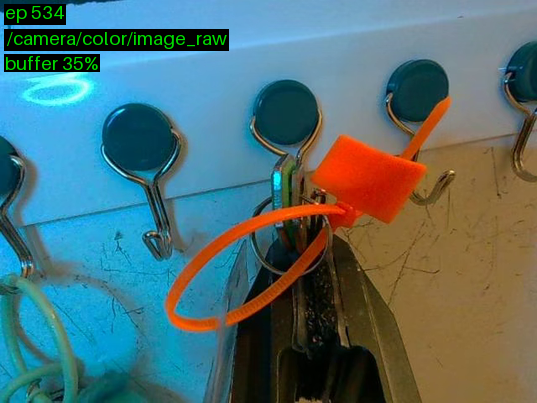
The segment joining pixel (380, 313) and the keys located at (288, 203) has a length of 1.3 inches.
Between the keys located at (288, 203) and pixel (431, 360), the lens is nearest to the keys located at (288, 203).
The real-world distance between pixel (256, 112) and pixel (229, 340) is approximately 2.6 inches.
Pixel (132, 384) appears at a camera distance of 4.9 inches.
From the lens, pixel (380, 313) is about 2.9 inches away.
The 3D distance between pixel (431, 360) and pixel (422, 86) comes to 4.8 inches.
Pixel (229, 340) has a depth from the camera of 2.7 inches.
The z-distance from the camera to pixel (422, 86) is 4.4 inches.
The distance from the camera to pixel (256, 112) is 4.1 inches.
